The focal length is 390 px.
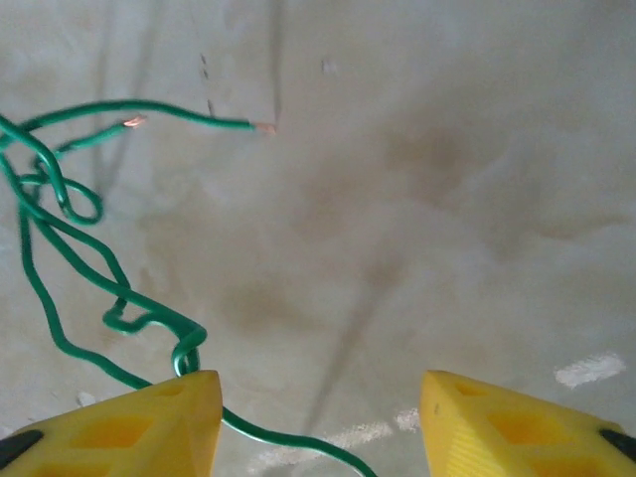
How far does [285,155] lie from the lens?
0.395 ft

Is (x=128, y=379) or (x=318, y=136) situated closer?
(x=318, y=136)

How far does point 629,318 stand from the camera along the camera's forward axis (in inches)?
3.89

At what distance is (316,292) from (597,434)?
0.250 ft

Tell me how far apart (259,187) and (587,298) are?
0.318 feet

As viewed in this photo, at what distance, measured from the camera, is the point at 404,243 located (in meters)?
0.113

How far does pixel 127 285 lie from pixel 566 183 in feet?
0.468

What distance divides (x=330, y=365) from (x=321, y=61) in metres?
0.092

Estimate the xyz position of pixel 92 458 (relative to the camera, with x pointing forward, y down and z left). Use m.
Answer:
(0.057, 0.032, 0.033)

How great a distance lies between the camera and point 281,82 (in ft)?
0.389

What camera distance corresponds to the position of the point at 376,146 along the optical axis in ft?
0.370

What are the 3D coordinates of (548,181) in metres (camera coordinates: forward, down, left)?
(0.101, -0.016, -0.060)

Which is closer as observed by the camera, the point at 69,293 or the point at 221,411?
the point at 221,411

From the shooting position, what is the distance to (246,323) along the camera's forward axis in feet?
0.423

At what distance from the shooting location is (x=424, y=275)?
0.367 ft

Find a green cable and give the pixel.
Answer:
[150, 105]

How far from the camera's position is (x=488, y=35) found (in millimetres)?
102

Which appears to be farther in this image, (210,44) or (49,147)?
(49,147)
